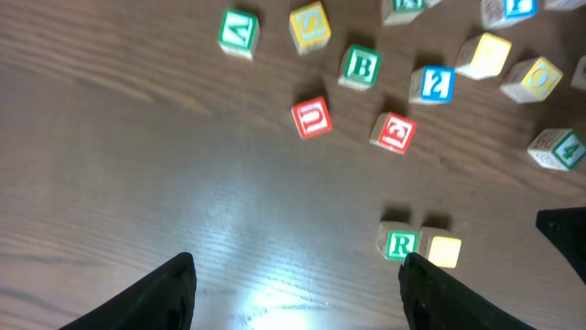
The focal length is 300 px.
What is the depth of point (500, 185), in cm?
32.1
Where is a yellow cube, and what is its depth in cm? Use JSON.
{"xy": [309, 30], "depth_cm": 26.3}
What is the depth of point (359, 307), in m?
0.334
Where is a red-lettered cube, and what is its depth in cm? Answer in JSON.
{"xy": [309, 111], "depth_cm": 27.2}
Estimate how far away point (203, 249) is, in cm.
31.7
